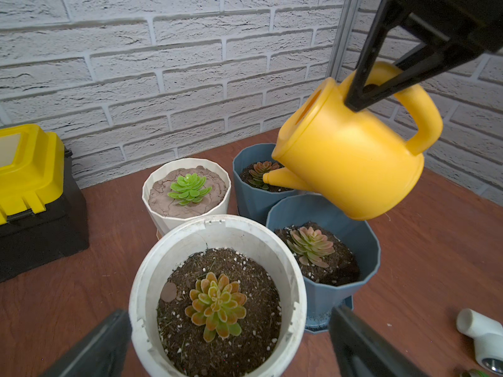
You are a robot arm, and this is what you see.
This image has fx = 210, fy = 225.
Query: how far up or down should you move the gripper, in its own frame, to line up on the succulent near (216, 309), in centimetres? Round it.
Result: down: 11
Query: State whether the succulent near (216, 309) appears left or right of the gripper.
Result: left
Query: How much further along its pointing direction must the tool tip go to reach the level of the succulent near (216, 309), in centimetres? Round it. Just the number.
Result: 8
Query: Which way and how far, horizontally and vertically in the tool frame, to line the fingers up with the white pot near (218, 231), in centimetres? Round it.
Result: left: 2 and down: 7
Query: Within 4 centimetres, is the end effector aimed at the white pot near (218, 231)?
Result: Nope
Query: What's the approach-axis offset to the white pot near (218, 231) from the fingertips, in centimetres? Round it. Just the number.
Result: 16
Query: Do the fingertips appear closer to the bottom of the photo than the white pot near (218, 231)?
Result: Yep
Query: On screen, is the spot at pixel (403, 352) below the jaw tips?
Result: Yep
